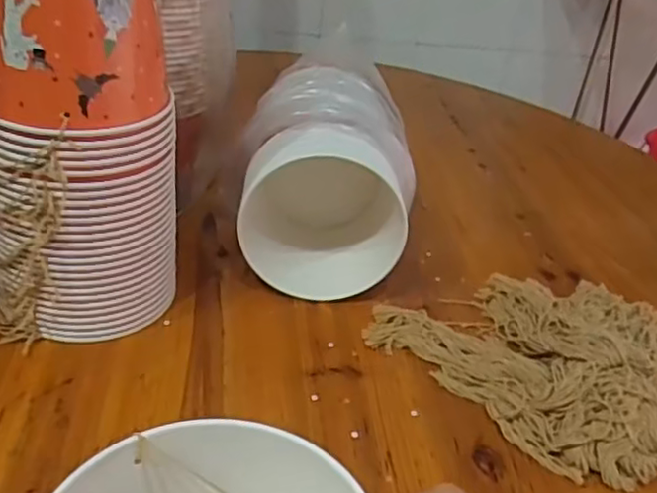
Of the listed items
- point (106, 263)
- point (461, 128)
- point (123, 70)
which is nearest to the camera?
point (123, 70)

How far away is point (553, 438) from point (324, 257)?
0.273 meters

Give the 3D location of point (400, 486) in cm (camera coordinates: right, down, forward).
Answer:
(5.5, 18.4, 50.8)

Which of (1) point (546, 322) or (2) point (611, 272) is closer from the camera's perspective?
(1) point (546, 322)

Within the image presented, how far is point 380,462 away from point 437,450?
0.051 meters

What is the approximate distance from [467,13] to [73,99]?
1.288 metres

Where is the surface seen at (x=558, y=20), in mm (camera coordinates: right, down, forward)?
(552, -542, 1591)

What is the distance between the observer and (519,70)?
1.659m

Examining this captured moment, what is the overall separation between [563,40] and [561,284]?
1046 mm

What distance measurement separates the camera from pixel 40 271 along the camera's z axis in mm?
553

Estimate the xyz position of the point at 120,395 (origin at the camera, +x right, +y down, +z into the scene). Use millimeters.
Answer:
(-175, 125, 556)

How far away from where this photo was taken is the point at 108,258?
1.882 feet

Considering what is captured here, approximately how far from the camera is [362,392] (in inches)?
23.15

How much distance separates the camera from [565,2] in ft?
5.133

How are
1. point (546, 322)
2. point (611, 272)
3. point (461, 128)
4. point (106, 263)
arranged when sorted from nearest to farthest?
point (106, 263) → point (546, 322) → point (611, 272) → point (461, 128)

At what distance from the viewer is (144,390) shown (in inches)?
22.19

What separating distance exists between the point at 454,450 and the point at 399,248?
213 mm

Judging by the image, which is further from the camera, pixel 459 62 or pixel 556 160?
pixel 459 62

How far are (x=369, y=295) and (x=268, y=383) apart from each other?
6.95 inches

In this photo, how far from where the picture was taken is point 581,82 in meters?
1.685

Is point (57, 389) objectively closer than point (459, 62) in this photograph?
Yes

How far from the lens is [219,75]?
0.767m

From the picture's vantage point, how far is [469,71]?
5.408 feet
